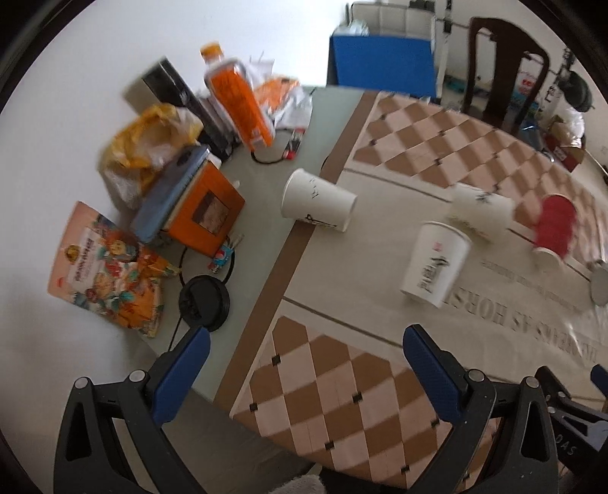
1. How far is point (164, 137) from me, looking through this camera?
I'd estimate 28.7 cm.
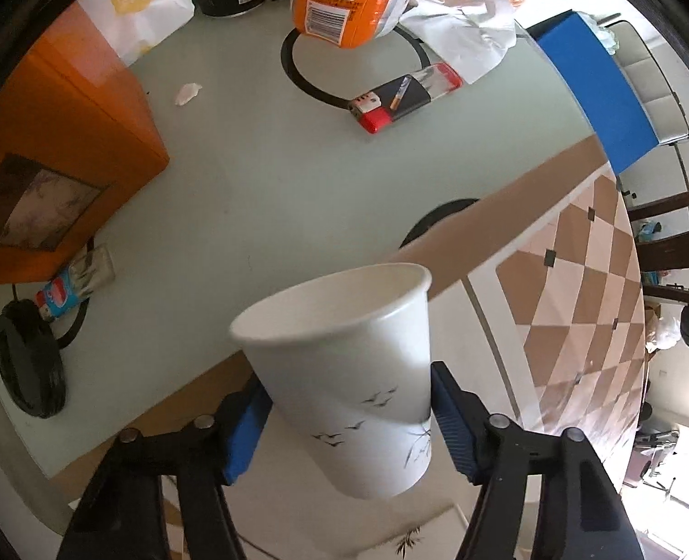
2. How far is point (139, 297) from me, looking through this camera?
I'd estimate 14.1 cm.
